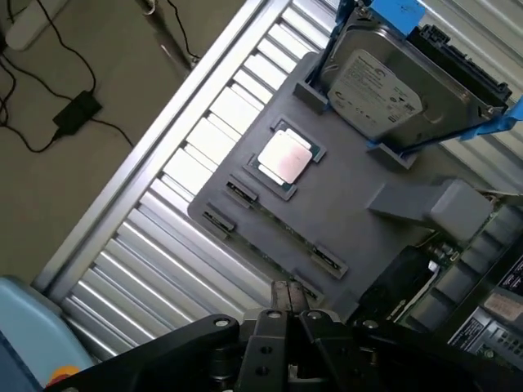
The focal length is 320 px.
Side to side, the width of the processor chip @ (286, 155) is about 4 cm.
